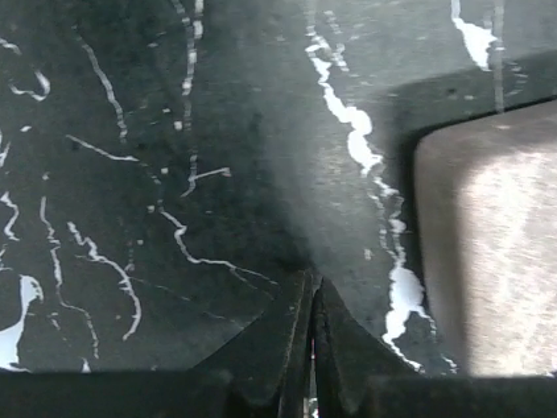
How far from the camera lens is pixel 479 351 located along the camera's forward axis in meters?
0.127

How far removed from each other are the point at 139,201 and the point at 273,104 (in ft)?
0.146

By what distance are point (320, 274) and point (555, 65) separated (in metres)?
0.089

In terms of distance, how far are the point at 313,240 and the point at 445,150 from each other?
0.047 metres

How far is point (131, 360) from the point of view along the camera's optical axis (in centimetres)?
16.2

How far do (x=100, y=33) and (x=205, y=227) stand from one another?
2.19 inches

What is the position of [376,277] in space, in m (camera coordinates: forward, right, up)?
(0.159, 0.031, -0.021)

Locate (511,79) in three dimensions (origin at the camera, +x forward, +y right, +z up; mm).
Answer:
(137, 64, 35)

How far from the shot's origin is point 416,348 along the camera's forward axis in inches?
6.77

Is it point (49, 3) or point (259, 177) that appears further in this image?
point (259, 177)

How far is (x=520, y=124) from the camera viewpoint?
12.2 centimetres

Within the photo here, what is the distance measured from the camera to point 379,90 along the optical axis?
0.445ft

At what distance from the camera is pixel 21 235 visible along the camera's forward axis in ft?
0.468

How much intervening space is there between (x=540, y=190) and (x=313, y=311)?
59mm

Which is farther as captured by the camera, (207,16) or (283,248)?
(283,248)

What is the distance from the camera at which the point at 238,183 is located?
0.467 feet

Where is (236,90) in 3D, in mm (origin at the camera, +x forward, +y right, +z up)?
(132, -10, 30)

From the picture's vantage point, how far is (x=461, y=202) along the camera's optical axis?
11.3cm

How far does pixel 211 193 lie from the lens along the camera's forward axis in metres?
0.143

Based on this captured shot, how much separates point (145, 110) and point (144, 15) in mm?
22
